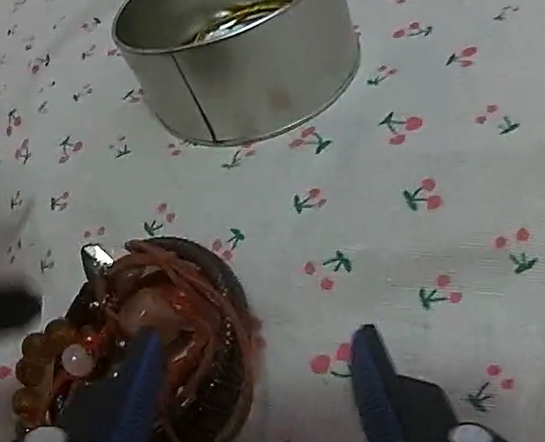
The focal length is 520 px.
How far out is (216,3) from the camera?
9.94 inches

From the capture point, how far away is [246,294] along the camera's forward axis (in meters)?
0.169

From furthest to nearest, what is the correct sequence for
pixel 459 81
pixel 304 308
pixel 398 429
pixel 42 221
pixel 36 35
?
pixel 36 35
pixel 42 221
pixel 459 81
pixel 304 308
pixel 398 429

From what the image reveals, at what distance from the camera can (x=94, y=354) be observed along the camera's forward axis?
154 millimetres

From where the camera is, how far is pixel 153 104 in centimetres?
22.1

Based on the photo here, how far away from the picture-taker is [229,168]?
0.203m

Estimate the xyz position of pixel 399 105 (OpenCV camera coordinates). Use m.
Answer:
(0.047, -0.042, 0.185)

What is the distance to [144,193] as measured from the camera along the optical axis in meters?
0.210

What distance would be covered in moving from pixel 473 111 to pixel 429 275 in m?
0.062

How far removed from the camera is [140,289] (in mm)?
158

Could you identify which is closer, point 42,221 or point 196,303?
point 196,303

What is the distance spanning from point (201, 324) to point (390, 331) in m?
0.054

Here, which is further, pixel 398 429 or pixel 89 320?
pixel 89 320

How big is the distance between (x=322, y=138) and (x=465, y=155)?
0.178 feet

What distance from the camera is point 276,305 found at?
0.536 ft

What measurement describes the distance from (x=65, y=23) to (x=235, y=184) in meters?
0.217

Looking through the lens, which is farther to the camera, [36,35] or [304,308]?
[36,35]

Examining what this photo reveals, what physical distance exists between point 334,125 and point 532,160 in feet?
0.247

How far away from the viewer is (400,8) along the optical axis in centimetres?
22.7

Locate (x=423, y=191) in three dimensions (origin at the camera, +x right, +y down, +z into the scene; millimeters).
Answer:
(48, -9, 161)

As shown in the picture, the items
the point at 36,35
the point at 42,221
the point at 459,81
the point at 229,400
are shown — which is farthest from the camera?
the point at 36,35

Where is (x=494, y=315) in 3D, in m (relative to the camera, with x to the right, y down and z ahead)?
(0.062, 0.026, 0.135)

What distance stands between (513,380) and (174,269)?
103mm
